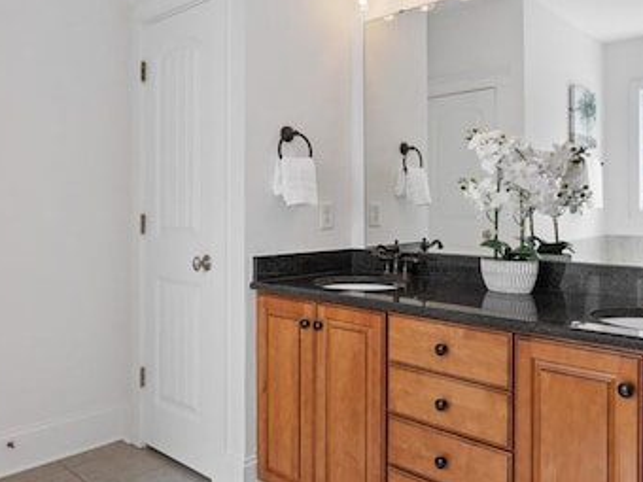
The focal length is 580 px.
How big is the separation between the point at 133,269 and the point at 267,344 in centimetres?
112

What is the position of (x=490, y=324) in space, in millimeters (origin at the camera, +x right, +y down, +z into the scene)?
(466, 227, 1530)

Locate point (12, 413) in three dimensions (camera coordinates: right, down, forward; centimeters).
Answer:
(-133, 76, 293)

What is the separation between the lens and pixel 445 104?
7.66 feet

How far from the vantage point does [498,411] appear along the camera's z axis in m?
1.53

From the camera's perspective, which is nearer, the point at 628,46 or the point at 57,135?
the point at 628,46

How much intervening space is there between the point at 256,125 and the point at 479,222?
98 cm

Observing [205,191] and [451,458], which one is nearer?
[451,458]

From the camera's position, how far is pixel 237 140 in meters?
2.39

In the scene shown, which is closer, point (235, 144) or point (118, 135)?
point (235, 144)

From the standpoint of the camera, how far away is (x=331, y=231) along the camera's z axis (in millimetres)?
2680

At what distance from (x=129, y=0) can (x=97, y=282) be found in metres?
1.42

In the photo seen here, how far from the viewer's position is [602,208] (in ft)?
6.12

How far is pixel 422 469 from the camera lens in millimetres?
1754

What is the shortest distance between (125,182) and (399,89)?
1.53 metres

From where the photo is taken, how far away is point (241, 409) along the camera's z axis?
8.03ft

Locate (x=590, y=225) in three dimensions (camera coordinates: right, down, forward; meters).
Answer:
(0.94, -0.05, 1.88)

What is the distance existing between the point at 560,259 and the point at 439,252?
1.88 feet

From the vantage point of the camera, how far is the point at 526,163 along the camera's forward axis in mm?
1869

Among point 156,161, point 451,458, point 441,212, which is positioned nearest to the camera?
point 451,458

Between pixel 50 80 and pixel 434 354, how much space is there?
2.28 meters

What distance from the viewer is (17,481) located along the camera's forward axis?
9.32ft

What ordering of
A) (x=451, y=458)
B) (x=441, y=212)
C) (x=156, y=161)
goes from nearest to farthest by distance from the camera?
(x=451, y=458)
(x=441, y=212)
(x=156, y=161)
